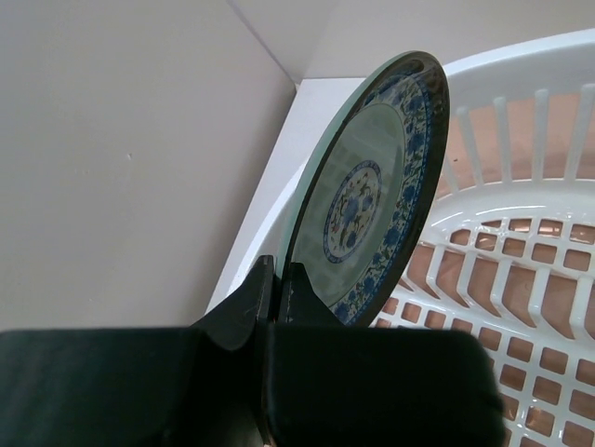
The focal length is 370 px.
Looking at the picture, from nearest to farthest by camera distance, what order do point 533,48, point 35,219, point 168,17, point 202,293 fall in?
point 533,48 < point 35,219 < point 168,17 < point 202,293

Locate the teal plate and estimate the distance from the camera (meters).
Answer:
[368, 200], 0.192 meters

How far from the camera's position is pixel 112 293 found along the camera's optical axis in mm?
389

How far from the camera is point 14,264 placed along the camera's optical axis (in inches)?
12.33

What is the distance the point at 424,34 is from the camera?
366mm

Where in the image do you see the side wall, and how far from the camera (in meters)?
(112, 157), 0.360 meters

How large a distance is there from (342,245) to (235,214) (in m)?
0.342

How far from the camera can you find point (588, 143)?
23.8 cm

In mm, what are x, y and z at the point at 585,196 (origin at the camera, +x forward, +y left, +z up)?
(284, -226, 23)

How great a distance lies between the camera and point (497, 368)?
28.2 centimetres

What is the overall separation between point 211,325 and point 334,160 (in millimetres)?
91

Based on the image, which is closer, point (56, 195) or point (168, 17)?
point (56, 195)

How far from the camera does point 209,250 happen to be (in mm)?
484

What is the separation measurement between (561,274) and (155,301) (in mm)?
405

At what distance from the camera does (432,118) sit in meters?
0.193

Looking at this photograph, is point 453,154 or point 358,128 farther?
point 453,154

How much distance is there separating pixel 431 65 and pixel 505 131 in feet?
0.399

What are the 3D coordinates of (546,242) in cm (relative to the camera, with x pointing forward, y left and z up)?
(29.5, -20.3, -1.3)

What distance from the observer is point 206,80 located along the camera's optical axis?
1.408 feet
